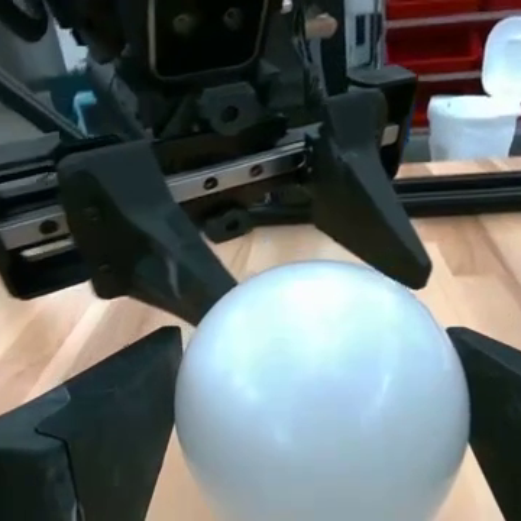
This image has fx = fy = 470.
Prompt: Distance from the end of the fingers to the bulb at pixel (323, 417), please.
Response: 3.0 cm.

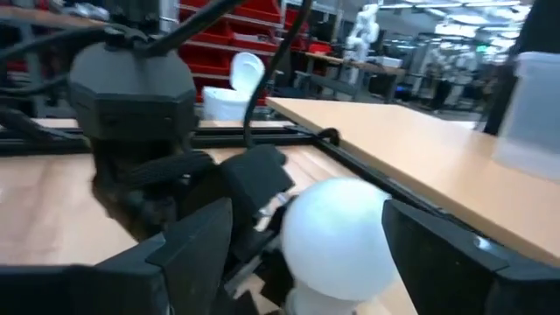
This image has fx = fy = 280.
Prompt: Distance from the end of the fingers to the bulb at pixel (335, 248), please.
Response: 2.7 cm.

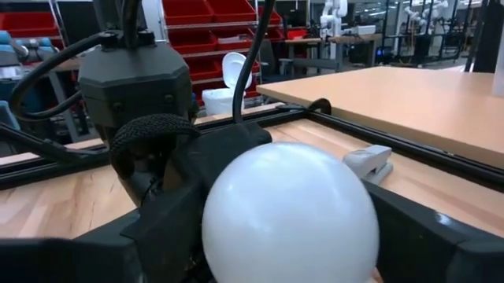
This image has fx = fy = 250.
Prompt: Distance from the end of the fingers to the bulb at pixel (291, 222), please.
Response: 4.1 cm.

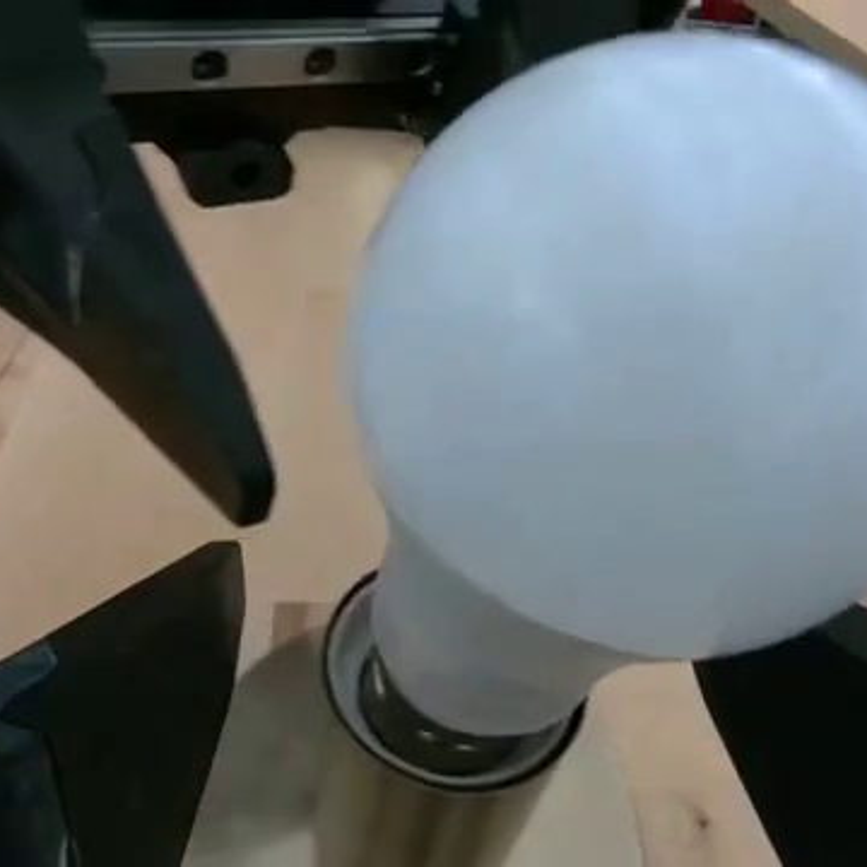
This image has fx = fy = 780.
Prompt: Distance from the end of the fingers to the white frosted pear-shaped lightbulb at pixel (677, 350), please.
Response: 5.9 cm.

